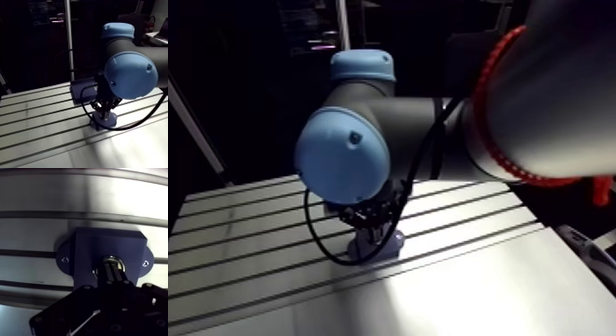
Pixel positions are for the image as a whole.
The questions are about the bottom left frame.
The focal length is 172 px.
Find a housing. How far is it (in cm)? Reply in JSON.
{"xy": [87, 246], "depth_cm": 17.3}
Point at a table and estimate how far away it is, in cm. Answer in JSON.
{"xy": [2, 230], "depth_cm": 19.3}
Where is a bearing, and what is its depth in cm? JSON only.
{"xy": [113, 260], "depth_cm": 17.5}
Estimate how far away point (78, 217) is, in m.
0.187
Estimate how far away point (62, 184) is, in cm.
16.9
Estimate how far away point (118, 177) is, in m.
0.167
